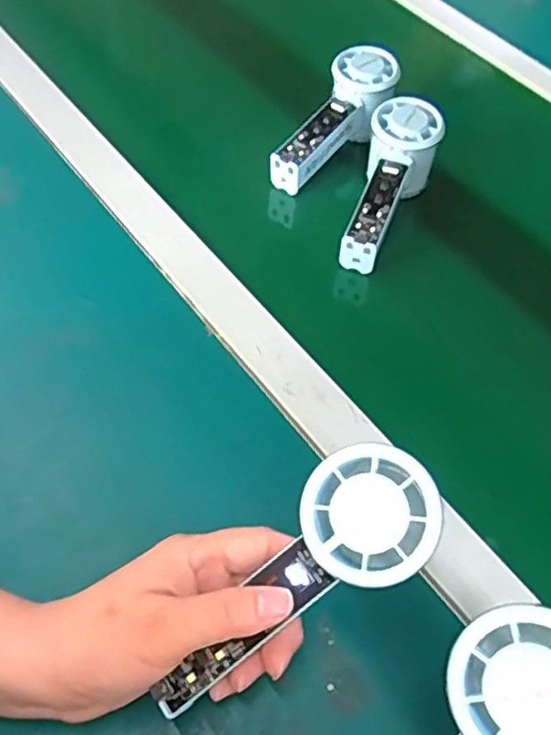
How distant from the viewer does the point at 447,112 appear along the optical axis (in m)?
0.985

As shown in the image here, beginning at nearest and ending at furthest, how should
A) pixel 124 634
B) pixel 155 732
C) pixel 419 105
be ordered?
pixel 124 634 → pixel 155 732 → pixel 419 105

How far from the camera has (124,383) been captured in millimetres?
430

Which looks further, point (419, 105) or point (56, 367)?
point (419, 105)

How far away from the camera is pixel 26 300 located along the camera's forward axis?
0.460 m

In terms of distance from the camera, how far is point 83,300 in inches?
18.34

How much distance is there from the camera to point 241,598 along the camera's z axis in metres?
0.271

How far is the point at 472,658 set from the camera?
23.7cm

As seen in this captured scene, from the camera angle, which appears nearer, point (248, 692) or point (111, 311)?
point (248, 692)

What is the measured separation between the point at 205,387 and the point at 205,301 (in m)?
0.086

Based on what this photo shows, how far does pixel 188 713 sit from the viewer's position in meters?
0.315

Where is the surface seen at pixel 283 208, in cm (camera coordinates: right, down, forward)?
(0.7, -13.8, 56.9)

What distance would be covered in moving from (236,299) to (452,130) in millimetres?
662

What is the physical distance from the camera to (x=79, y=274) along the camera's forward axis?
1.561 feet

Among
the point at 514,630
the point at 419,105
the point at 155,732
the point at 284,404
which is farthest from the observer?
the point at 419,105

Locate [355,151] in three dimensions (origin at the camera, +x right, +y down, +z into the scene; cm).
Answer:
(7.4, -19.8, 60.0)

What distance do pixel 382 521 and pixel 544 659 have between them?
76mm

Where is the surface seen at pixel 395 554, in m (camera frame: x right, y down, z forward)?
(0.049, 0.077, 0.263)

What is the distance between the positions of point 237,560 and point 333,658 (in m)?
0.084

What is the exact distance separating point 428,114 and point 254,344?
242 millimetres

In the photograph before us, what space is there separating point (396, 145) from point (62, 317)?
284 mm

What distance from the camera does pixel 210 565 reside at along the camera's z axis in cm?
29.6

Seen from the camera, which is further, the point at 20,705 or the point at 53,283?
the point at 53,283
